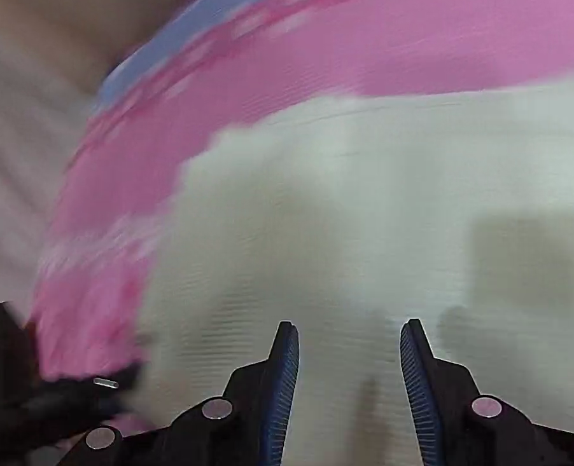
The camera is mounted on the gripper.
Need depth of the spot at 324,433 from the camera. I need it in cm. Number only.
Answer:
21.1
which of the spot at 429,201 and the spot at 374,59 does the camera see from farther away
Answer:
spot at 374,59
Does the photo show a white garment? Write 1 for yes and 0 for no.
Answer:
1
